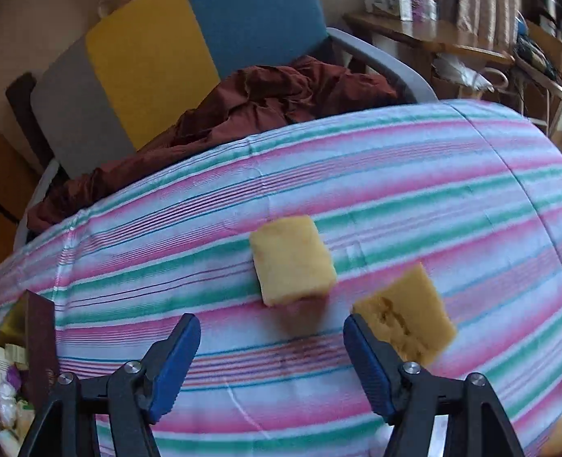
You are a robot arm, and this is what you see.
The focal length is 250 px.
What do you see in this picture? I see two tan blocks on a bed with a striped cover, with black gripper fingers in the foreground, a bunched-up cloth near the headboard and a box of small items at the left edge.
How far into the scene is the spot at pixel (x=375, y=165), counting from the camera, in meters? ~0.264 m
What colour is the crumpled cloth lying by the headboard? The crumpled cloth is dark reddish-brown.
